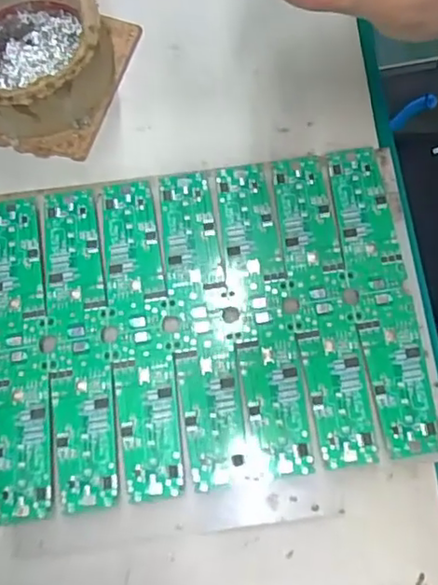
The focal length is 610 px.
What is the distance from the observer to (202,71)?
0.329 m

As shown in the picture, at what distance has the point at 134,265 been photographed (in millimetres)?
301

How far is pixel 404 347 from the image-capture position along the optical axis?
284 millimetres

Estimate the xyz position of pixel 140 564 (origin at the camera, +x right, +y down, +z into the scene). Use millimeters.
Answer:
(-34, 118, 284)

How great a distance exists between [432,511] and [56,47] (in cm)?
29.7

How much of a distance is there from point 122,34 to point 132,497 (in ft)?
0.787

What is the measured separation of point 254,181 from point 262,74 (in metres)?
0.069

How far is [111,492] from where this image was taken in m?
0.283

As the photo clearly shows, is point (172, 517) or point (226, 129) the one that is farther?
point (226, 129)

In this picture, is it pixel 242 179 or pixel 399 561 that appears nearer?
pixel 399 561

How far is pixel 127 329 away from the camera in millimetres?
295

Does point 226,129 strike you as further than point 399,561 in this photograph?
Yes

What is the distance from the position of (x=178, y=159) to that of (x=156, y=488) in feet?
0.531

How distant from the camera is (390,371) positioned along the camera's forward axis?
28.3 centimetres

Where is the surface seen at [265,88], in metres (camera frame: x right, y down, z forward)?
(0.025, -0.113, 0.326)

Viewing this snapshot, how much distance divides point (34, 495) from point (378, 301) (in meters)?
0.178

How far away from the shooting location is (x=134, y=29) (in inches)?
13.16

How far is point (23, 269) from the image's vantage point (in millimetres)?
304

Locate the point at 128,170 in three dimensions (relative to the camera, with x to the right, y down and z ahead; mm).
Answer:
(-48, -65, 322)

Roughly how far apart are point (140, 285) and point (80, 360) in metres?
0.044

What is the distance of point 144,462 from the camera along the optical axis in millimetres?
284
